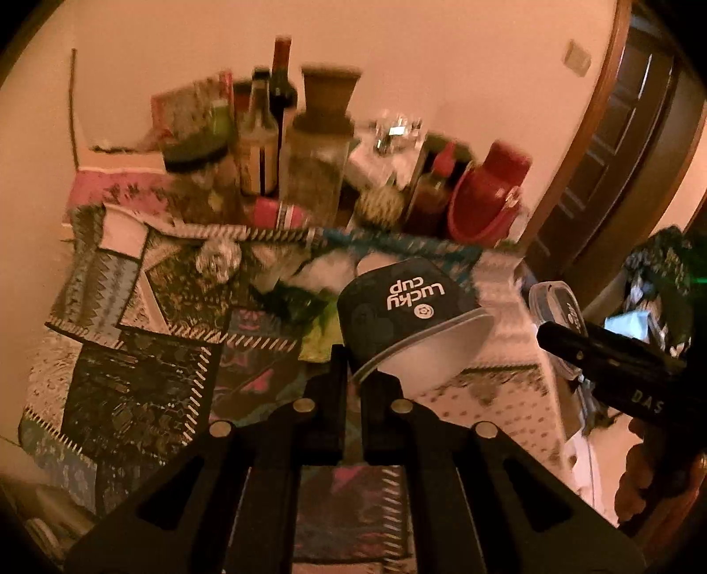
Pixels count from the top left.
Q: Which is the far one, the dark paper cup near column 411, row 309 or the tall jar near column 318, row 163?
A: tall jar
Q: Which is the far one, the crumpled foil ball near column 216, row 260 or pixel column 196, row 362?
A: crumpled foil ball near column 216, row 260
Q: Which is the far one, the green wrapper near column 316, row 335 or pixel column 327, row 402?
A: green wrapper near column 316, row 335
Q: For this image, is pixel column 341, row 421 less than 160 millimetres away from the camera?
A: Yes.
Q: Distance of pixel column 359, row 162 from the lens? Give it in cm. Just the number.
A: 41.6
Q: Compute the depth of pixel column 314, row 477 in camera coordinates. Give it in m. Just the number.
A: 0.198
